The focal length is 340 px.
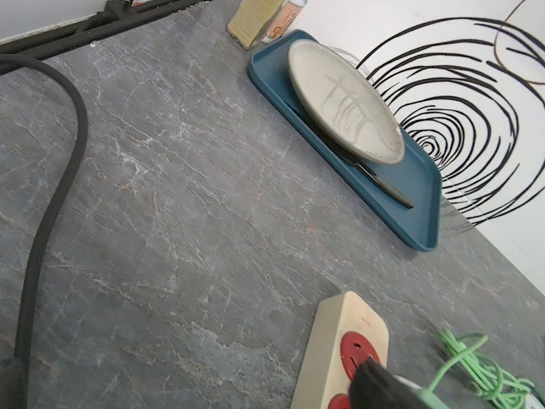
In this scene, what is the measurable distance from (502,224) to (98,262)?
64.0 centimetres

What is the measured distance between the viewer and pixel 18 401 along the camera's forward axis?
3.18 inches

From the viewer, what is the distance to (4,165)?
178mm

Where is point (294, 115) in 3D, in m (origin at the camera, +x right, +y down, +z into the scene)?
(0.021, -0.098, 0.406)

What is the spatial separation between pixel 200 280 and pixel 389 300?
211 millimetres

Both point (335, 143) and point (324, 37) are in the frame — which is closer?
point (335, 143)

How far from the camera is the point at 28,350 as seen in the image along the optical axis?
15.0 cm

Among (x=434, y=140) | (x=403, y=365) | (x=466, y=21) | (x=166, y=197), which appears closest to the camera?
(x=166, y=197)

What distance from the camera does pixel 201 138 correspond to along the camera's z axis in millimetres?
308

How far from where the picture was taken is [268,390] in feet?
0.785

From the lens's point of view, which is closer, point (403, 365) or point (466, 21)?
point (403, 365)

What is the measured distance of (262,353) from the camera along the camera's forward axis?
0.815 feet

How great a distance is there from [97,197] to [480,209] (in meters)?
0.614

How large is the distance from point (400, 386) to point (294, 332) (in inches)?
7.52

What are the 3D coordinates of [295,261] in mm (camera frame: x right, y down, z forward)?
(15, 46, 313)

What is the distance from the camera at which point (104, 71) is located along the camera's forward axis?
0.871ft

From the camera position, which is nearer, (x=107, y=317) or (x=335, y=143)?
(x=107, y=317)

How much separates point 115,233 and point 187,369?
0.298ft

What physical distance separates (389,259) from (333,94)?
21.8 centimetres

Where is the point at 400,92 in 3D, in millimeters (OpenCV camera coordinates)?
(188, -166, 584)

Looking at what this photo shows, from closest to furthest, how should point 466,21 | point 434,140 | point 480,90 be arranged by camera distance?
point 466,21 → point 480,90 → point 434,140

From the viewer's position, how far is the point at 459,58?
543 millimetres

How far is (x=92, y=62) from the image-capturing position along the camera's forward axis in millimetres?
261
